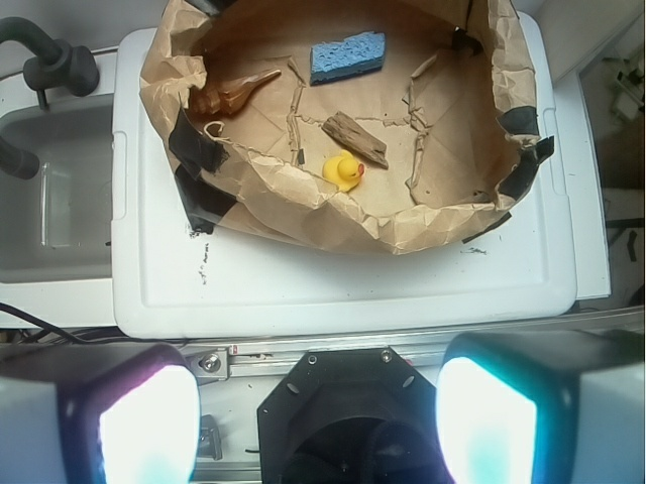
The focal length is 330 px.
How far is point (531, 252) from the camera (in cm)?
28.0
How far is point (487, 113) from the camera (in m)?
0.286
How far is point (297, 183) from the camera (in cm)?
18.5
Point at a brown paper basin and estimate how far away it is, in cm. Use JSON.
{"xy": [303, 202], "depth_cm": 18.4}
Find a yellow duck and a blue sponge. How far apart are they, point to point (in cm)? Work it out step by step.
Yellow duck: at (344, 171), depth ≈ 27.5 cm
Blue sponge: at (348, 57), depth ≈ 28.4 cm
Difference in the image plane ≈ 10.3 cm
Depth difference = 28.4 - 27.5 = 0.9 cm
Total distance = sqrt(difference in the image plane^2 + depth difference^2) = sqrt(10.3^2 + 0.9^2) = 10.3 cm
